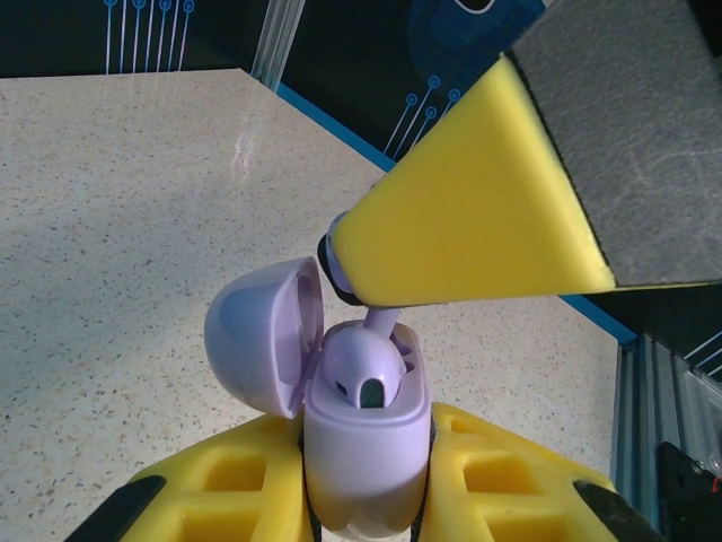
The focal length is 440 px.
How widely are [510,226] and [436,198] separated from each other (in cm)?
1.1

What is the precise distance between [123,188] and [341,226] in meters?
0.402

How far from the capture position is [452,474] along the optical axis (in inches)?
2.45

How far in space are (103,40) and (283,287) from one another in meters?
0.602

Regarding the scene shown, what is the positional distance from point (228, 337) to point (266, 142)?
551 millimetres

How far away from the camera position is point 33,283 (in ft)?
0.986

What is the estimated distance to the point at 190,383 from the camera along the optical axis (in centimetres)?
29.6

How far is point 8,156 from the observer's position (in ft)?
1.231

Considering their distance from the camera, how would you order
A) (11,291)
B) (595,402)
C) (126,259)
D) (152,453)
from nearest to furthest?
(152,453) < (11,291) < (126,259) < (595,402)

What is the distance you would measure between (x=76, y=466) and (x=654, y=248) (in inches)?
11.18

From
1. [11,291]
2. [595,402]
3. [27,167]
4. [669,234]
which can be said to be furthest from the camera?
[595,402]

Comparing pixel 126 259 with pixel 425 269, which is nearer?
pixel 425 269

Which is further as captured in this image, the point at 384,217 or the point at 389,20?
the point at 389,20

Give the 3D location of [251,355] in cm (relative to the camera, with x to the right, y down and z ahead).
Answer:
(-1.5, 1.2, 6.1)

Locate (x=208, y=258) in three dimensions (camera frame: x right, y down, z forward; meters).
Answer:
(-0.134, -0.011, 0.386)

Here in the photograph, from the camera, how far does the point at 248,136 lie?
570 mm

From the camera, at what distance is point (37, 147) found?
398 millimetres

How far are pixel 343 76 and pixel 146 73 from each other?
29.6 cm

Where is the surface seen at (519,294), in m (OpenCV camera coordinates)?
(0.023, 0.003, 0.063)

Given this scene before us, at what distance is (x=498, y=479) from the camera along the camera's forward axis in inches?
2.63

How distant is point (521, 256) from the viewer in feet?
0.200

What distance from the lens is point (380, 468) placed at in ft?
0.201

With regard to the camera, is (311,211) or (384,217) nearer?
(384,217)
